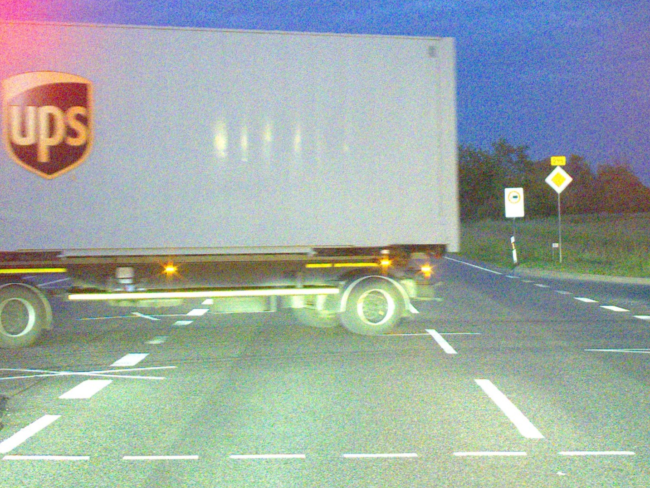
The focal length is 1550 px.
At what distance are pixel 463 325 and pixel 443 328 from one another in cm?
102

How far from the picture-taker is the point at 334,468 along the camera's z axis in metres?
9.58

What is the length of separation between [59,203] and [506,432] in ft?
30.2

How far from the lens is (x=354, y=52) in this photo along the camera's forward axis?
66.5ft

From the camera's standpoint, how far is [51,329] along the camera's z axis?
19230 millimetres

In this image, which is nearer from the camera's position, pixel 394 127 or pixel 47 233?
pixel 47 233

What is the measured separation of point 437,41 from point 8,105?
18.7 feet

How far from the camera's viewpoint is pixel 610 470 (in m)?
9.51

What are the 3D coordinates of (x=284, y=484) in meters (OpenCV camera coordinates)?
(-0.23, 1.38, 8.96)

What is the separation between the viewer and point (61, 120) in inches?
746

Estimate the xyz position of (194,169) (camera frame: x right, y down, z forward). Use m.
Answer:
(-1.64, -0.93, 19.51)

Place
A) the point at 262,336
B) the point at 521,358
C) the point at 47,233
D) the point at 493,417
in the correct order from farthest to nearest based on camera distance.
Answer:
the point at 262,336
the point at 47,233
the point at 521,358
the point at 493,417

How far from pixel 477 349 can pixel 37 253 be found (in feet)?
18.2

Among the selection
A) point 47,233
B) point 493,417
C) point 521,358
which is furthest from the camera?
point 47,233

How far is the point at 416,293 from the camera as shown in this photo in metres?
20.6

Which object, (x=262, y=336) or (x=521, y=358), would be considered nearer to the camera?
(x=521, y=358)

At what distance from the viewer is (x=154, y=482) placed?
9140 mm

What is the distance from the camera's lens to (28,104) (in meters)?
18.8

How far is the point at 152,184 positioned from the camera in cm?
1931

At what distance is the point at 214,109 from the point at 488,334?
4.84 meters

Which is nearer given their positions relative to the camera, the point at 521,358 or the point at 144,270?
the point at 521,358

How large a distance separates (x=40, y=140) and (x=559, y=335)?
7.33 m

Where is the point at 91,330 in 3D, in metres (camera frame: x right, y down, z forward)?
(-3.26, 1.20, 21.74)
